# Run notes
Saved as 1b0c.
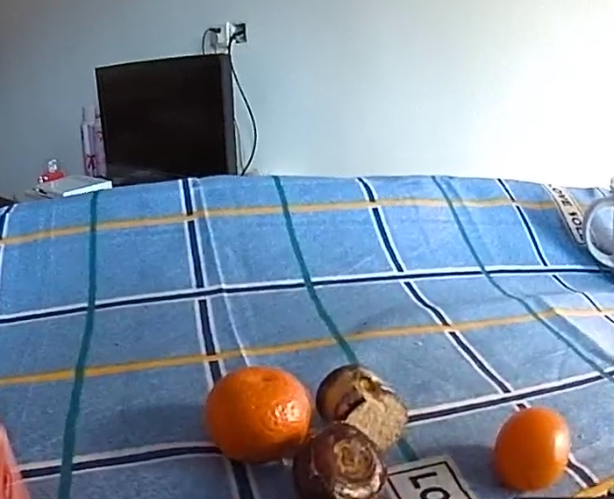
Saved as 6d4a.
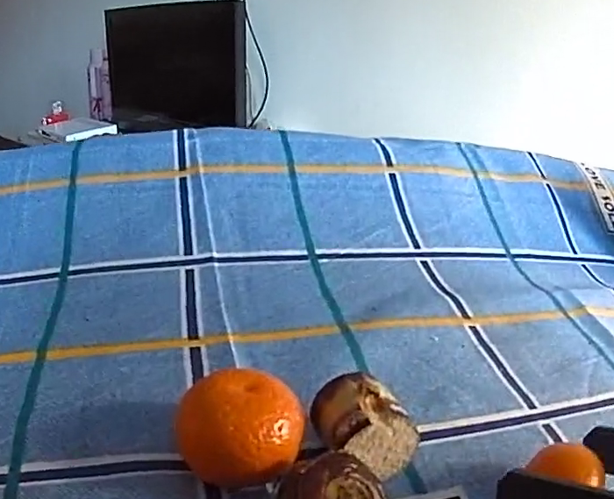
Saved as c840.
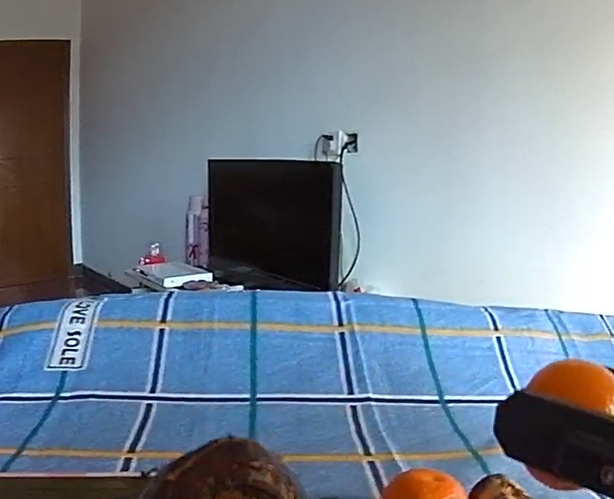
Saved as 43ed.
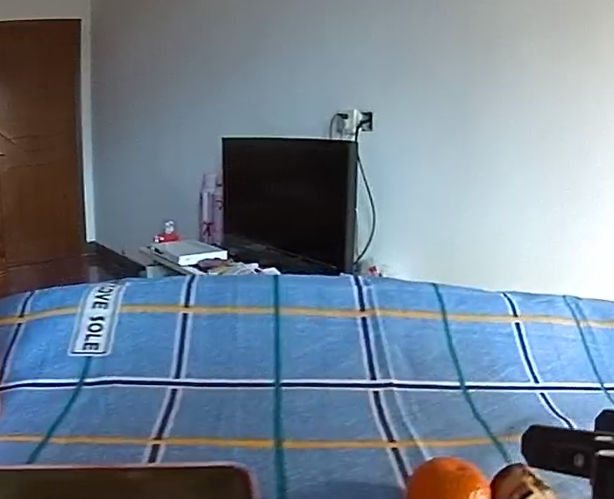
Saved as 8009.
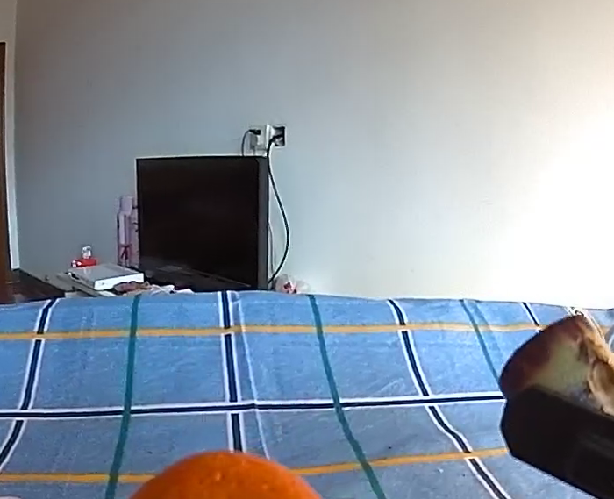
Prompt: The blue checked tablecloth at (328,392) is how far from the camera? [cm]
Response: 40.3cm

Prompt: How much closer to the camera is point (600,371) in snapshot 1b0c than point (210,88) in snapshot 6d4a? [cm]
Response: 135.0cm

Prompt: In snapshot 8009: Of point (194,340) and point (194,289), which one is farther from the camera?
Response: point (194,289)

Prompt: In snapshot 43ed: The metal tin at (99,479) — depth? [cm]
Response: 21.9cm

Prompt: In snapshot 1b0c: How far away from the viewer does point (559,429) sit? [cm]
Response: 20.9cm

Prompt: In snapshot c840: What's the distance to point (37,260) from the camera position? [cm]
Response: 410.6cm

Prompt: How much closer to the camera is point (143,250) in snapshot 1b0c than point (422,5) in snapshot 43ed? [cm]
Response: 121.7cm

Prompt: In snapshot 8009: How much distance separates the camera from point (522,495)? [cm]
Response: 29.1cm

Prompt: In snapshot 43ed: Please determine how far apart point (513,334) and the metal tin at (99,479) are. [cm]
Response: 39.8cm

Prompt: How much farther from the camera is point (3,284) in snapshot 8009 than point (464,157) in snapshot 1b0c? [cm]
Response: 264.4cm

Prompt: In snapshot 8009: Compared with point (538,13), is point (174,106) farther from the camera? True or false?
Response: true

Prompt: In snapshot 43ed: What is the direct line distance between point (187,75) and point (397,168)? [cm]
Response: 158.3cm

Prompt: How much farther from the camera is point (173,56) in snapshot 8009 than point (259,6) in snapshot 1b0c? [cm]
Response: 62.3cm

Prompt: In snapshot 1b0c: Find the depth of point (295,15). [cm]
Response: 156.3cm

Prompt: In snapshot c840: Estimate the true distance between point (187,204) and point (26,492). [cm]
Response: 270.3cm

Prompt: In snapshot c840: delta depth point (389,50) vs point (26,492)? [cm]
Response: 151.6cm

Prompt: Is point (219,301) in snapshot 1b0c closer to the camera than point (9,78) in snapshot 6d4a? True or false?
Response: true

